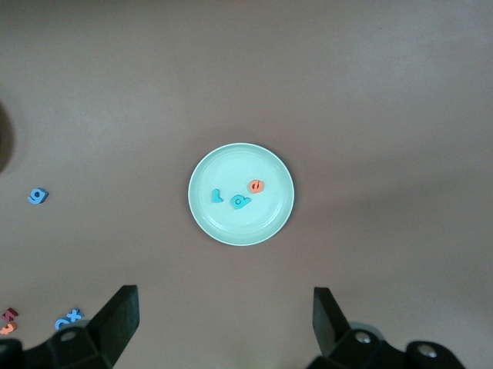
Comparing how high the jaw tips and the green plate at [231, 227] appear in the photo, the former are lower.
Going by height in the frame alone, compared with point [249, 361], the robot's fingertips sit higher.
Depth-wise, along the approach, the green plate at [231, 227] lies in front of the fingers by 16.7 inches.
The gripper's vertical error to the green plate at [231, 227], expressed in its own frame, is 2.9 inches down.
